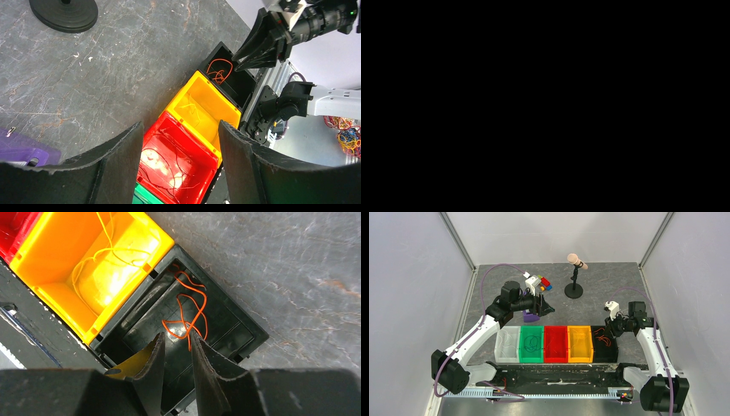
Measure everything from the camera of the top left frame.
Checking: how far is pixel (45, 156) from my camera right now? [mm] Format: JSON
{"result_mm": 241}

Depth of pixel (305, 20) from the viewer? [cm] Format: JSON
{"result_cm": 30.6}

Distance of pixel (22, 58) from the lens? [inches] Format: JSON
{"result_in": 12.3}

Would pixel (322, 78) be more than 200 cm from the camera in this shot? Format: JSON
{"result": false}

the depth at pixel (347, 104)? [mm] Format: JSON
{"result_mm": 387}

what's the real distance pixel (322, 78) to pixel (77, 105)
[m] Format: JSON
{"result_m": 0.836}

